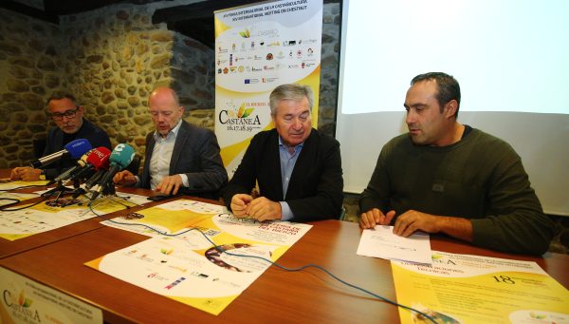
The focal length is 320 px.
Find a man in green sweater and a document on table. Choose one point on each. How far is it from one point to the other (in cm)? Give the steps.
Man in green sweater: pixel (452, 179), depth ~ 111.4 cm
Document on table: pixel (197, 253), depth ~ 77.3 cm
Difference in the image plane ~ 81.0 cm
Depth difference = 111.4 - 77.3 = 34.1 cm
Straight-line distance = sqrt(difference in the image plane**2 + depth difference**2) = sqrt(81.0**2 + 34.1**2) = 87.9 cm
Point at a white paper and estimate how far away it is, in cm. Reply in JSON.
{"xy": [394, 245], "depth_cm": 85.4}
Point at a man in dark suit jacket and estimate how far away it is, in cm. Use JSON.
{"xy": [288, 166], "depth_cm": 131.7}
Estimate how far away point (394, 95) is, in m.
1.739
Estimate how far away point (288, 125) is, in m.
1.226
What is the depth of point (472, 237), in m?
0.867
